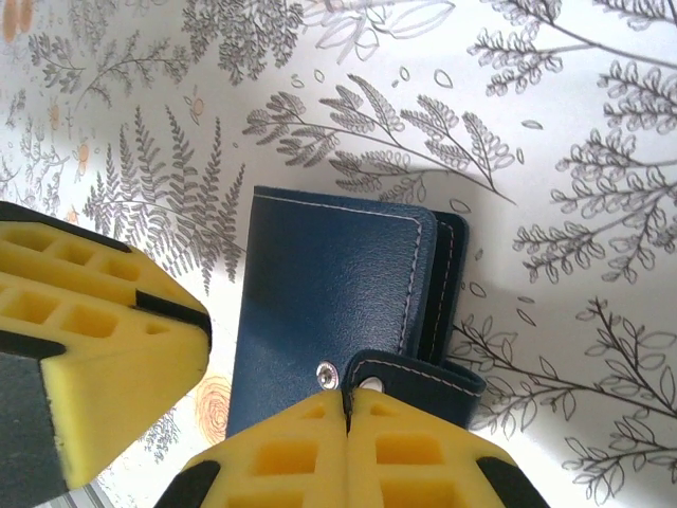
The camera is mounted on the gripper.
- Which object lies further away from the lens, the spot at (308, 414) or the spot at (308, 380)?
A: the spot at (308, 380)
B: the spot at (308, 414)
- A: the spot at (308, 380)
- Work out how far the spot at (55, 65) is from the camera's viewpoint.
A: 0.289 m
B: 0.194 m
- A: 0.289 m
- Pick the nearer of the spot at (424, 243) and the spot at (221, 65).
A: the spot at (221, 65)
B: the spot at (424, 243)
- B: the spot at (424, 243)
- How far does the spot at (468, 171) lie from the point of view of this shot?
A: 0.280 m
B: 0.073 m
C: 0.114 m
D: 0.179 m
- C: 0.114 m
